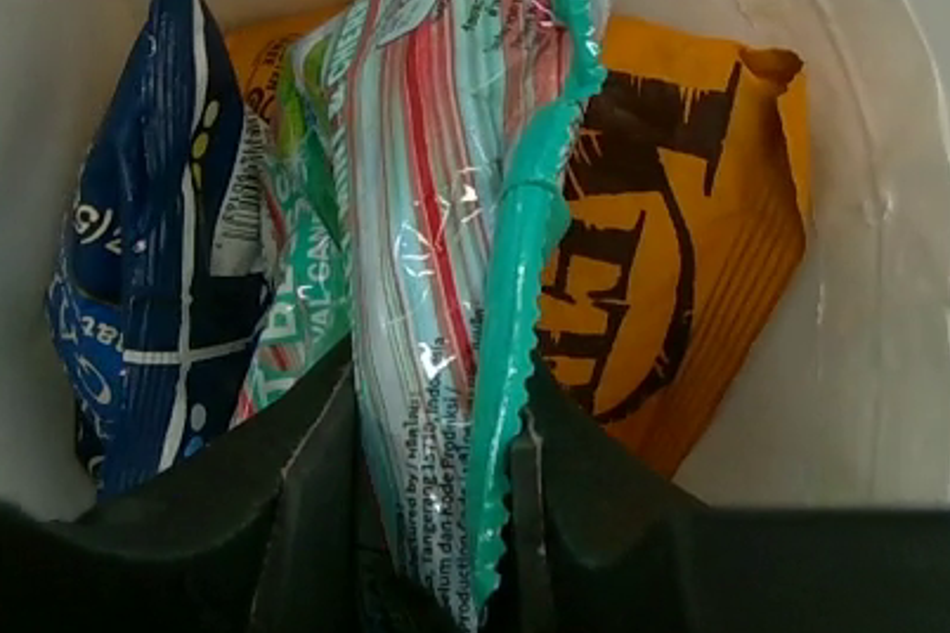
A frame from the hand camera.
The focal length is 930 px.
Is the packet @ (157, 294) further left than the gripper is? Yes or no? yes
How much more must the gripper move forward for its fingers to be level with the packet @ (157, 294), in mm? That'd be 26 millimetres.
